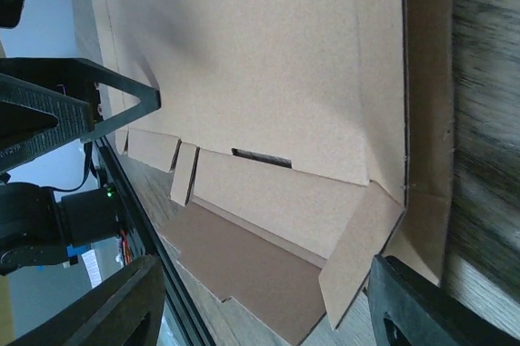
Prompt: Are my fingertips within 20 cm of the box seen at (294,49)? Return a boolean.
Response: True

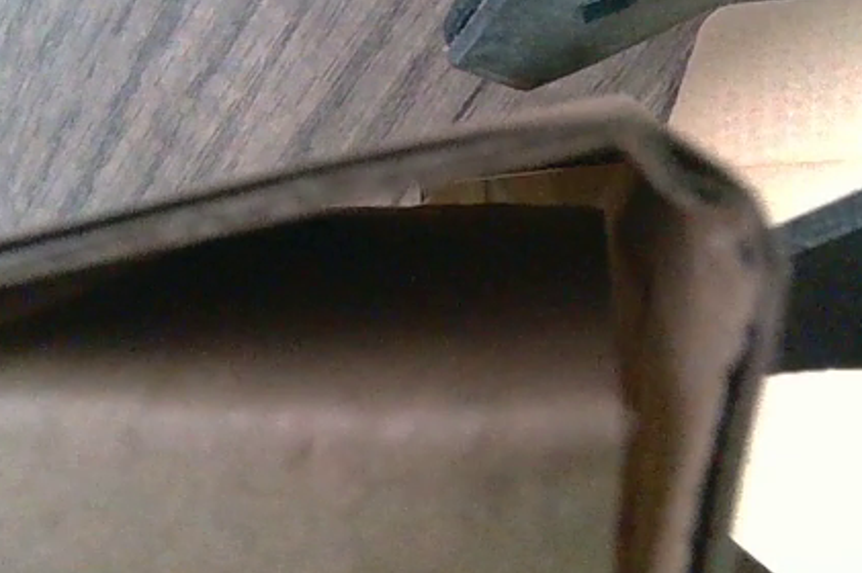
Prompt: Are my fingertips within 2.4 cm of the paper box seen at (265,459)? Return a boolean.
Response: False

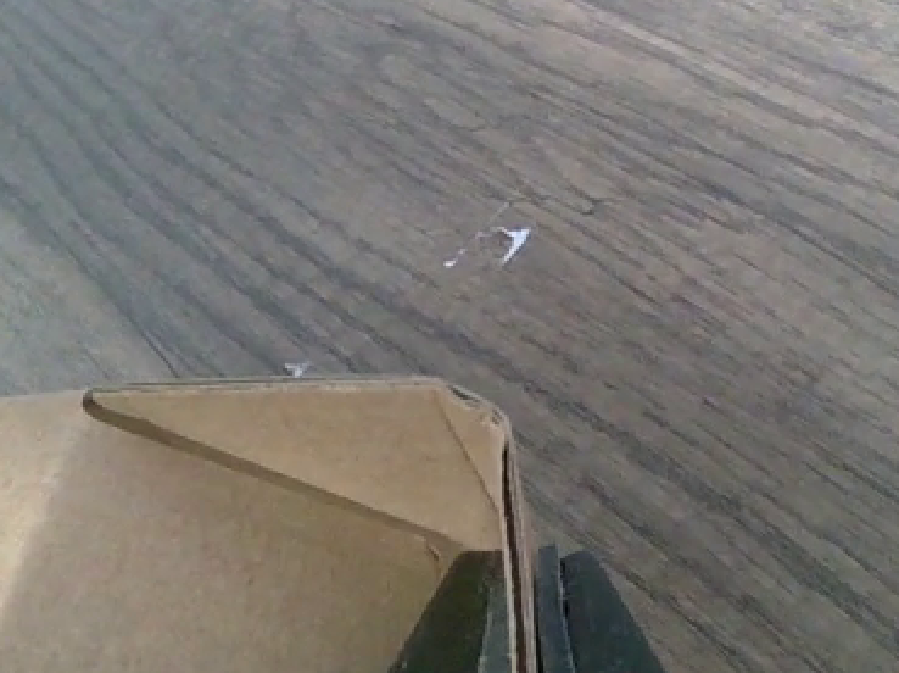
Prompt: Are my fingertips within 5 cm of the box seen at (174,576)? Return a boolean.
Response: True

